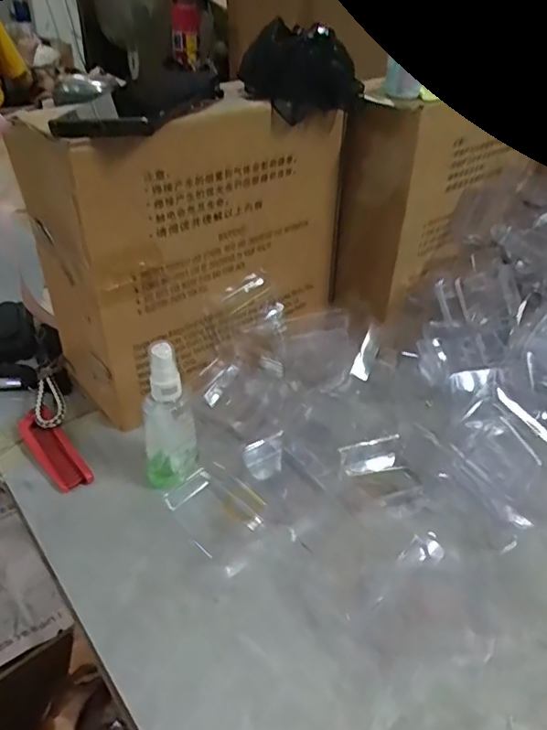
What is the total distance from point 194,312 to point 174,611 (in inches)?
10.30

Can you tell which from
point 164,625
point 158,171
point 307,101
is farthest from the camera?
point 307,101

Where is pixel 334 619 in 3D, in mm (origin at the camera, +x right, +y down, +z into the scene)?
(43, 180, 383)

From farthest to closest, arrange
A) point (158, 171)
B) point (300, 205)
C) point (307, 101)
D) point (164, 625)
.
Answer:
point (300, 205) → point (307, 101) → point (158, 171) → point (164, 625)

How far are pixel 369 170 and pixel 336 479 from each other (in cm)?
30.9

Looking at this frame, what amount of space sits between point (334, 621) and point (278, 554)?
2.57 inches

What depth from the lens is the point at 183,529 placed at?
0.435 meters

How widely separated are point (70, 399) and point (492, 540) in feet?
1.418

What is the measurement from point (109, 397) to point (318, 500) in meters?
0.219

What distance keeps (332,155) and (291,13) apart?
98.9 cm

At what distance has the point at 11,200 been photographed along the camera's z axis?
2.054 ft

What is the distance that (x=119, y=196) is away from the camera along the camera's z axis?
400mm

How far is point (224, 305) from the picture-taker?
538mm

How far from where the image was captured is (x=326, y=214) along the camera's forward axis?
571mm

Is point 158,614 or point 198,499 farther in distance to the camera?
point 198,499

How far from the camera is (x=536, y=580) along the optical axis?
41.1cm

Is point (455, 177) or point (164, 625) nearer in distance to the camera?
point (164, 625)

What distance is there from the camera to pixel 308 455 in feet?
1.638

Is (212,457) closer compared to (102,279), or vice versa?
(102,279)

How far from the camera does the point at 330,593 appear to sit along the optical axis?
0.398m

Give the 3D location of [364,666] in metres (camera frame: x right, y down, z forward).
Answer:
(0.060, 0.199, 0.358)

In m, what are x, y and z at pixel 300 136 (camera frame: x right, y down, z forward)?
(0.025, -0.212, 0.504)

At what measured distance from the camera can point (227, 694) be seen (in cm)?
33.9
